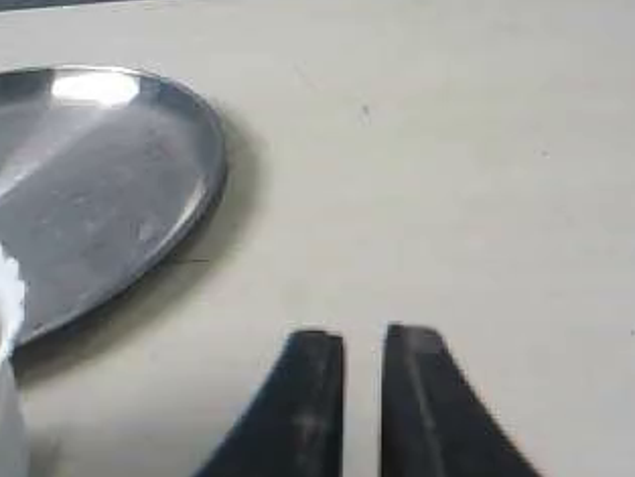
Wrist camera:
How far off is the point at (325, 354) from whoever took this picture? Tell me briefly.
10.8 cm from the camera.
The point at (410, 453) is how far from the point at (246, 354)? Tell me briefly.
Roughly 29.9 cm.
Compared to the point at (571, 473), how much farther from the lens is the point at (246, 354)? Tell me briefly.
About 6.8 cm further away.
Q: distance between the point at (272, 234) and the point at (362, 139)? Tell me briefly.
The distance is about 8.0 cm.
